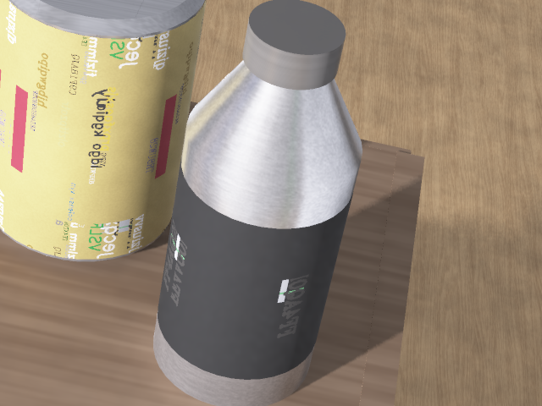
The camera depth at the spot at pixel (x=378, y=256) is sixty-one centimetres.
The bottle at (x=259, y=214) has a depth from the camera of forty-eight centimetres.
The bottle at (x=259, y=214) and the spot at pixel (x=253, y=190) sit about one centimetre from each other.
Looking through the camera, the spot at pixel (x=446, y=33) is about two hundred ninety-three centimetres away.
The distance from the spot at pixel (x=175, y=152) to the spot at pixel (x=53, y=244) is six centimetres.
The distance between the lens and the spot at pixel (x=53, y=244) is fifty-seven centimetres.
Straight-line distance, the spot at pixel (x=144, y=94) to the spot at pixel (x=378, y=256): thirteen centimetres.
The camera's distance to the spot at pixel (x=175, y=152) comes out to fifty-seven centimetres.
